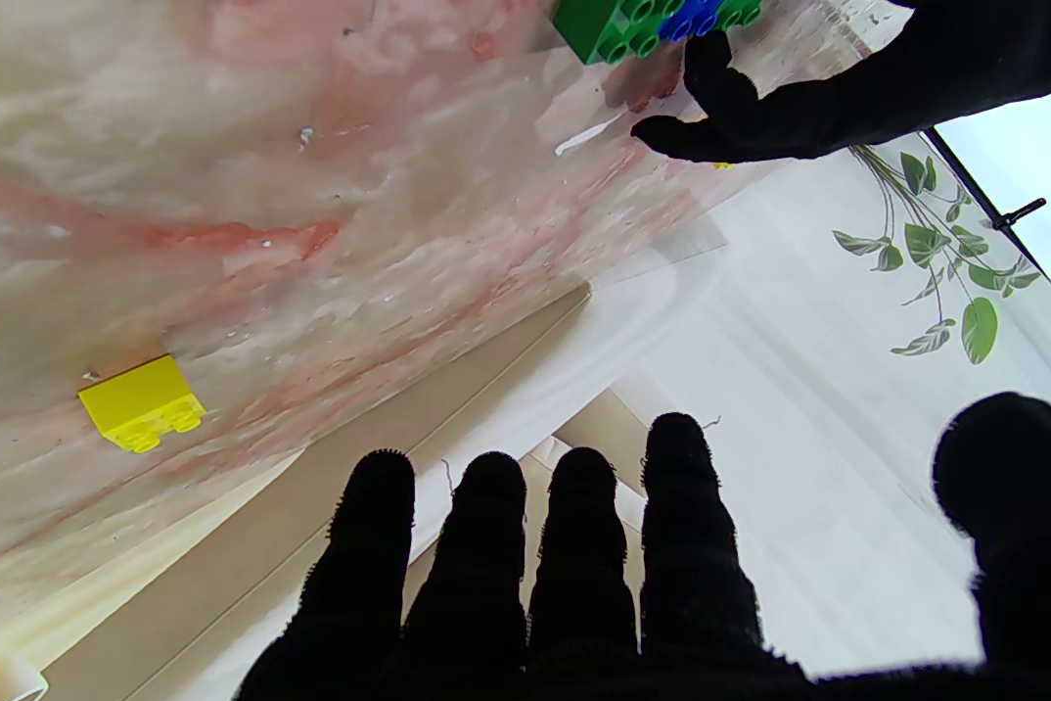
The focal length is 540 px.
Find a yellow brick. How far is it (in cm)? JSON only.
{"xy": [144, 401], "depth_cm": 20.4}
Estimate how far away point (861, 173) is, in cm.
91.0
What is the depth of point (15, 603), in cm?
36.2
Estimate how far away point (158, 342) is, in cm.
20.1
